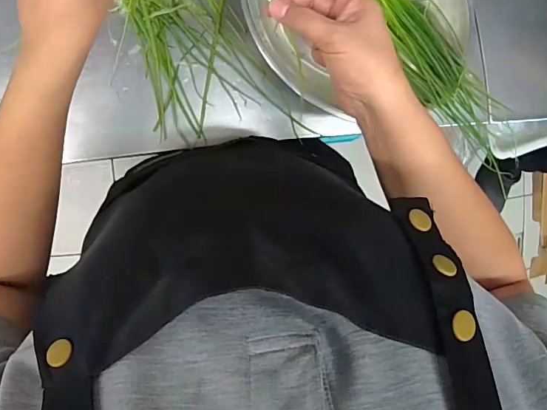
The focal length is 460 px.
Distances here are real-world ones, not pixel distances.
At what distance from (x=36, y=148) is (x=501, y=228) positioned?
39.3 cm

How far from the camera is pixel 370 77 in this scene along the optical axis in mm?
323

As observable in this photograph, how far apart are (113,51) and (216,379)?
48.4cm

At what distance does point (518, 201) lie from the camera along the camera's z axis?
1.67m

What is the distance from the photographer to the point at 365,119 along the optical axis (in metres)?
0.36

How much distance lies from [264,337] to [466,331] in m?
0.10

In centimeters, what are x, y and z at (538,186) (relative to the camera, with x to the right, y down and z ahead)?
(112.2, -5.6, 166.8)

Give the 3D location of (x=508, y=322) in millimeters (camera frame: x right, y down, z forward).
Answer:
(139, 67, 231)

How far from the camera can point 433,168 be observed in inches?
13.37

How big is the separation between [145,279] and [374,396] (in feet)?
0.40

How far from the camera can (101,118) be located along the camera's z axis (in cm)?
56.2

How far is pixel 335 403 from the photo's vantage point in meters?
0.18

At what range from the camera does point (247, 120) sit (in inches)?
23.31

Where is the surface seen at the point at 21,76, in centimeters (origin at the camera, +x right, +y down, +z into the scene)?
(-19.1, -10.0, 30.1)

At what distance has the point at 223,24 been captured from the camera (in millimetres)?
569

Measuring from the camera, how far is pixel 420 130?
1.107 ft
